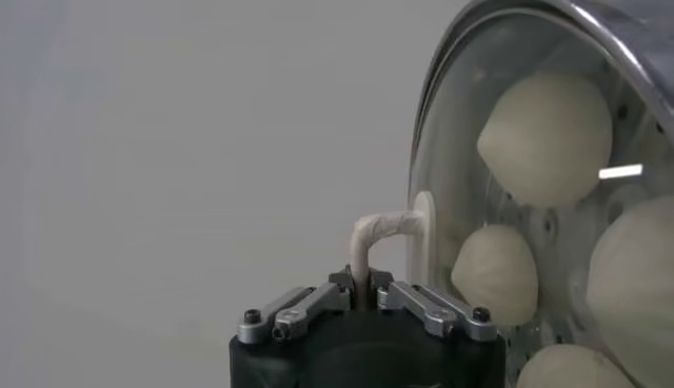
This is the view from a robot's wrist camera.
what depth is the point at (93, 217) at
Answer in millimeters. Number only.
507

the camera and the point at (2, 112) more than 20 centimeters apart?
Yes.

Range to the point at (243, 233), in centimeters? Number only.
51.6

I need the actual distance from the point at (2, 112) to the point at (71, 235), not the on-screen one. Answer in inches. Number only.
8.7

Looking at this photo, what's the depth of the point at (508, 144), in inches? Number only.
7.8

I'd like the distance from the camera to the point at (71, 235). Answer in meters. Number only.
0.505

